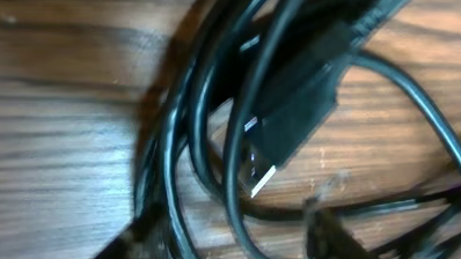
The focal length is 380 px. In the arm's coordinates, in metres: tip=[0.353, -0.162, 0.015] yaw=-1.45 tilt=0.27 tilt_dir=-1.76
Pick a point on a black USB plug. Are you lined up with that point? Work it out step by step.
Black USB plug: at (293, 113)
Going straight down, the gripper lands at: (226, 183)
Gap right in the image ≈ 0.019 m
Gap up in the image ≈ 0.021 m
Image right, in the arm's axes = (cos(yaw), sin(yaw)) = (cos(-1.45), sin(-1.45)) = (0.121, -0.993)
Image up, in the arm's axes = (-sin(yaw), cos(yaw)) = (0.993, 0.121)
Move = gap right · image right + gap up · image up = 0.019 · (0.121, -0.993) + 0.021 · (0.993, 0.121) = (0.023, -0.016) m
Goal = tip + move = (0.353, -0.162) + (0.023, -0.016) = (0.376, -0.178) m
Distance to move = √(0.023² + (-0.016)²) = 0.028 m
Lined up (within 0.02 m)? 0.028 ≥ 0.02, so no
